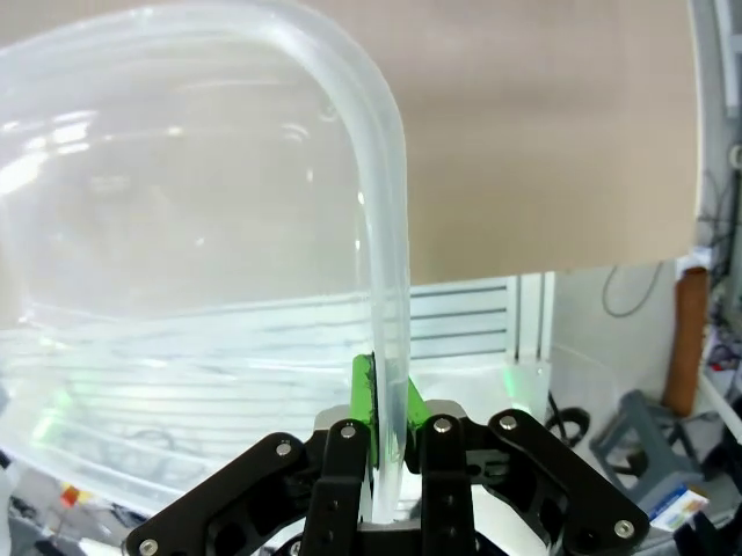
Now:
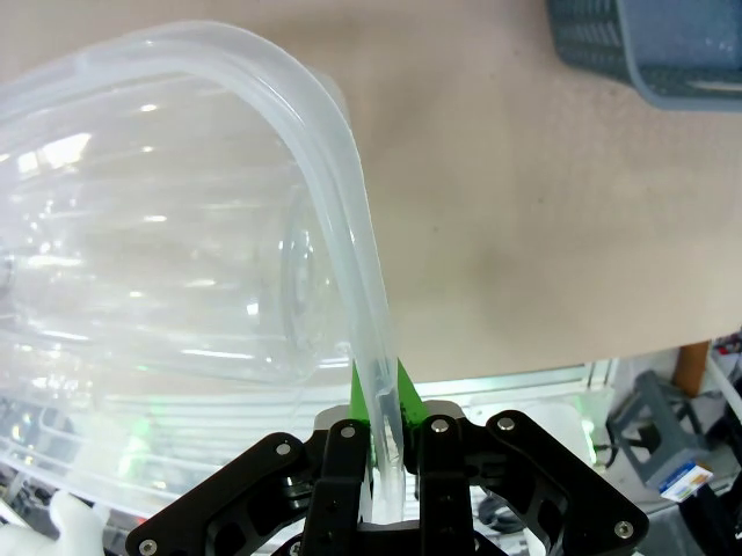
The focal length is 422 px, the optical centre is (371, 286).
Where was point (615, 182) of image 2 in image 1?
[439, 33]
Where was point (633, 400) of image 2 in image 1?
[618, 422]
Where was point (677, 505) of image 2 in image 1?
[673, 540]
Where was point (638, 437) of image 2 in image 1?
[626, 464]
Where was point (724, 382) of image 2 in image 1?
[720, 403]
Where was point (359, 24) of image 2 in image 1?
out of view
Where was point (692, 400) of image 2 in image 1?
[685, 422]
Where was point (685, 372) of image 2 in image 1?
[675, 391]
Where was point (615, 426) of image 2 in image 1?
[599, 451]
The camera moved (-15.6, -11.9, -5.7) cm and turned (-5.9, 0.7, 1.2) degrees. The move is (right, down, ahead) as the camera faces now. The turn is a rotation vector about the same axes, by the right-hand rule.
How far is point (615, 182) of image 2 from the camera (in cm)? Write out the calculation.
In image 1: (439, 33)
Lens distortion: too large to triangulate
Depth ≈ 29.3 cm
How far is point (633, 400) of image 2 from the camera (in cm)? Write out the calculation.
In image 1: (618, 422)
Lens distortion: too large to triangulate
Depth ≈ 153.9 cm
